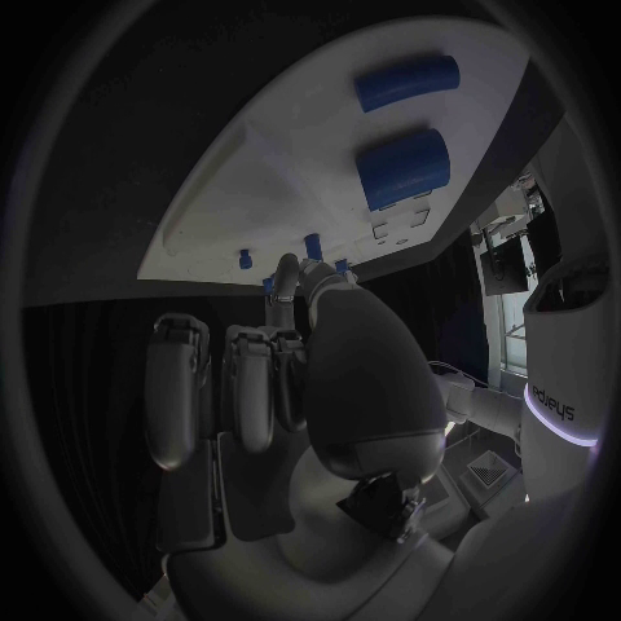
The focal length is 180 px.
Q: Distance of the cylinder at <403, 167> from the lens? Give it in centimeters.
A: 8.5
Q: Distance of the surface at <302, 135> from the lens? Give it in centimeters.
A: 8.2
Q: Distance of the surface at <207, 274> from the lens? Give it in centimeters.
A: 23.6
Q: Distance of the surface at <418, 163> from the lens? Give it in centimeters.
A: 8.0
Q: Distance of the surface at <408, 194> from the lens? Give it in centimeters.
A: 9.6
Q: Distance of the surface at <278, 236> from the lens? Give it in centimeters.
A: 16.3
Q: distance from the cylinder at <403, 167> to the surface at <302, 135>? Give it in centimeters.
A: 6.3
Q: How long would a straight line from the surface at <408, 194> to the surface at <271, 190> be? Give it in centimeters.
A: 9.1
